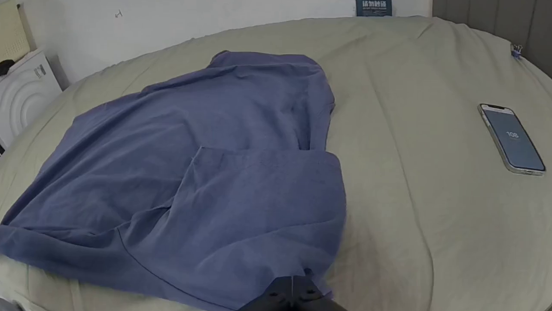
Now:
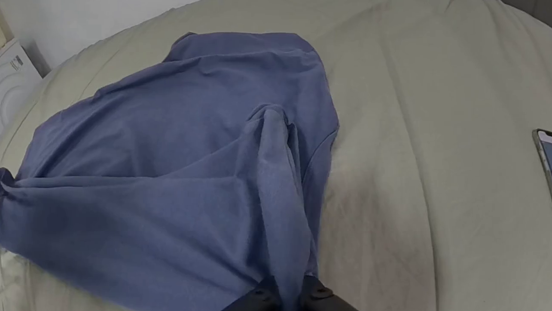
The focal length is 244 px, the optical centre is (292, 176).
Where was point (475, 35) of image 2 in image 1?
[439, 51]
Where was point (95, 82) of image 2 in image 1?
[134, 85]
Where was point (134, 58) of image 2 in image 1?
[169, 71]
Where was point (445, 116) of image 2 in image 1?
[407, 97]
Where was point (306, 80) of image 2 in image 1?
[312, 79]
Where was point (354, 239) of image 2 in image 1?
[348, 153]
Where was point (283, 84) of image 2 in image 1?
[298, 82]
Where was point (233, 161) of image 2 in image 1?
[268, 119]
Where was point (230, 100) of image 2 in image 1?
[262, 91]
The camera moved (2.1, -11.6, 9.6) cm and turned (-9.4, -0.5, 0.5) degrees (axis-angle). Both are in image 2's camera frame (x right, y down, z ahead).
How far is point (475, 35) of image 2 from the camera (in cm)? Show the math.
Match in image 1: (439, 51)
Lens distortion: too large to triangulate
Depth ~ 30.4 cm
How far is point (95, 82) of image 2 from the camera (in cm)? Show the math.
Match in image 1: (134, 85)
Lens distortion: too large to triangulate
Depth ~ 42.9 cm
